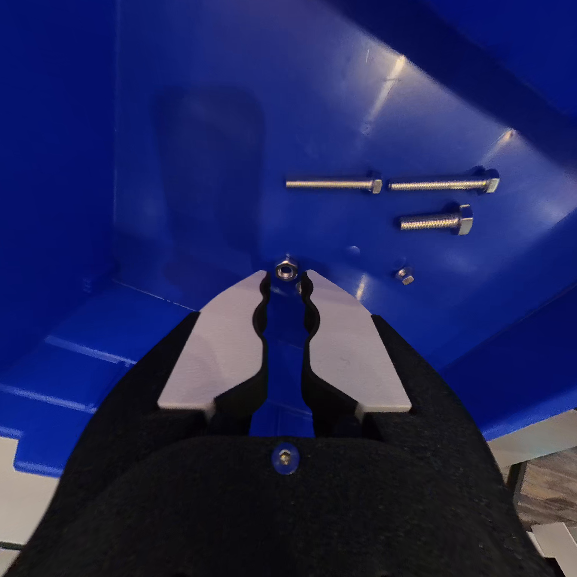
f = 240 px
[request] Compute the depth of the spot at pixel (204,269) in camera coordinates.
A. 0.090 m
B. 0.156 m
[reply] B
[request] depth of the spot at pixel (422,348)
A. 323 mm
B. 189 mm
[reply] B
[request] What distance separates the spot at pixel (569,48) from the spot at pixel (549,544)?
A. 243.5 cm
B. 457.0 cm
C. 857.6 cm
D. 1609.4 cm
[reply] B
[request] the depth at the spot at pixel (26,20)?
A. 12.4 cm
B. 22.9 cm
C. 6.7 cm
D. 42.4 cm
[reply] C
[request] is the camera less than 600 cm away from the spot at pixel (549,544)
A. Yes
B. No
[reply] A
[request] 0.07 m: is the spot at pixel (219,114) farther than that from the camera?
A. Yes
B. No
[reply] A
